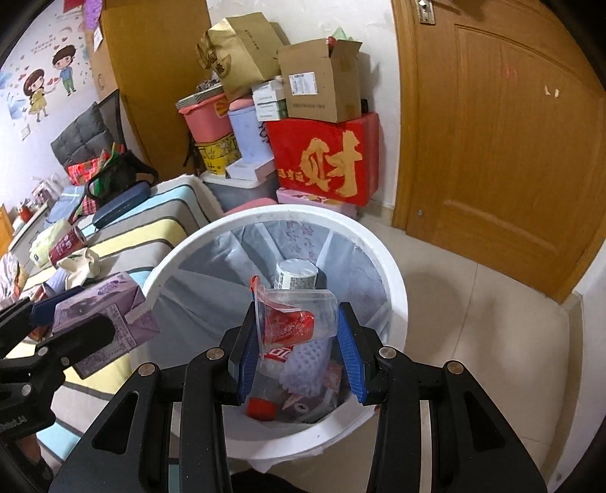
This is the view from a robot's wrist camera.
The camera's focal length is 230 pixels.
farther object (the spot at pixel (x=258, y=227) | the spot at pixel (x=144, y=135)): the spot at pixel (x=144, y=135)
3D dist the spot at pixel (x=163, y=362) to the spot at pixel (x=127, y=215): 0.32 metres
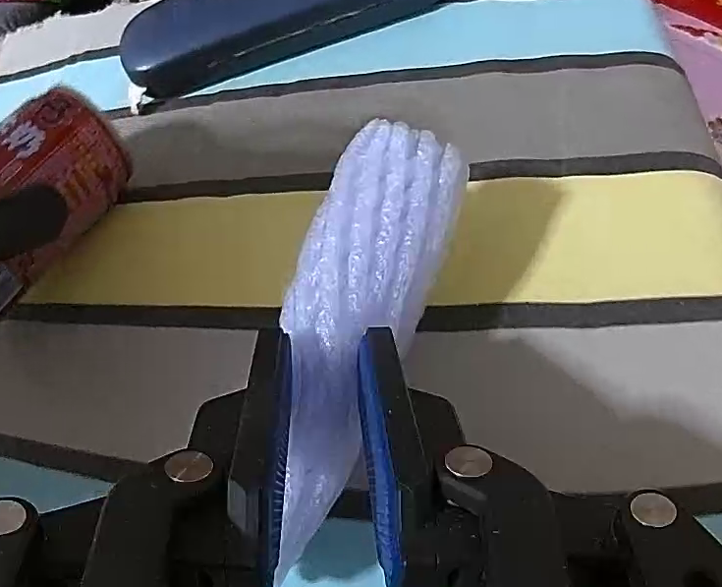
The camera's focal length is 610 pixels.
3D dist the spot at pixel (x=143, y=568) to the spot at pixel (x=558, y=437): 0.11 metres
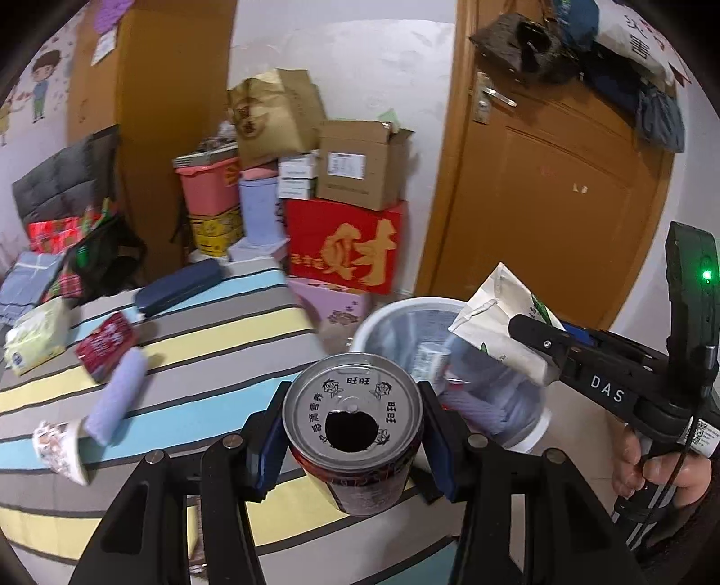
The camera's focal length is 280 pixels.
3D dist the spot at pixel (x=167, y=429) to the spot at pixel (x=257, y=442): 0.19 metres
